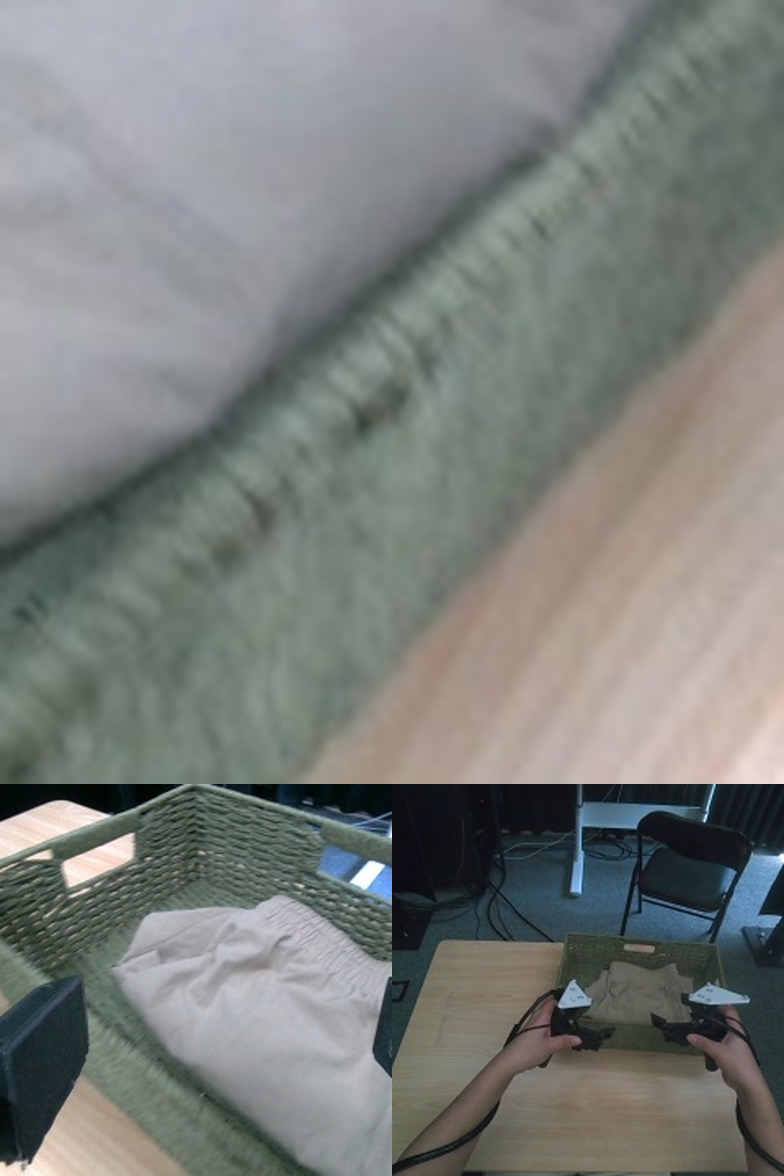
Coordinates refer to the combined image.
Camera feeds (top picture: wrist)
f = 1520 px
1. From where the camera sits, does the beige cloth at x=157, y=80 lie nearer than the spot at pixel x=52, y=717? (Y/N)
N.
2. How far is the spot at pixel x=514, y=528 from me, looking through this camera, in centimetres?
27.0cm.
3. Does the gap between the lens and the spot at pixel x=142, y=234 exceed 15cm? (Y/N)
Y.
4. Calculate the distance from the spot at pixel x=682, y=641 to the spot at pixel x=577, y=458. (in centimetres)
3.7cm.
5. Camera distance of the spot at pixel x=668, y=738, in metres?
0.259m.
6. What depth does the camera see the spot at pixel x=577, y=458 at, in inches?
11.1in.
